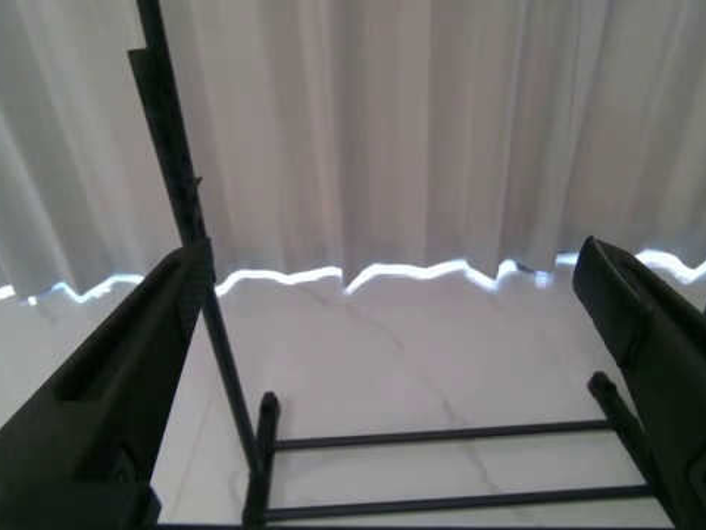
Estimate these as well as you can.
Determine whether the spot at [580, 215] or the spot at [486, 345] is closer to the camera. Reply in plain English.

The spot at [486, 345], I think.

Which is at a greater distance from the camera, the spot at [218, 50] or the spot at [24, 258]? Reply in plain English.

Looks like the spot at [24, 258].

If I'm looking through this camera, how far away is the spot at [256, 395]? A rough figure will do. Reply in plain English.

Its depth is about 4 feet.

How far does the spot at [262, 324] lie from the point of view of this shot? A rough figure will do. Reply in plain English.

Approximately 4 feet.

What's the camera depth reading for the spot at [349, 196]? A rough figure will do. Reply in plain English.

4 feet.

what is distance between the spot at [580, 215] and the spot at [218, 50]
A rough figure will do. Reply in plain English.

4 feet

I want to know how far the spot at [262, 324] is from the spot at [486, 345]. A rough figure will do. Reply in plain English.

~2 feet

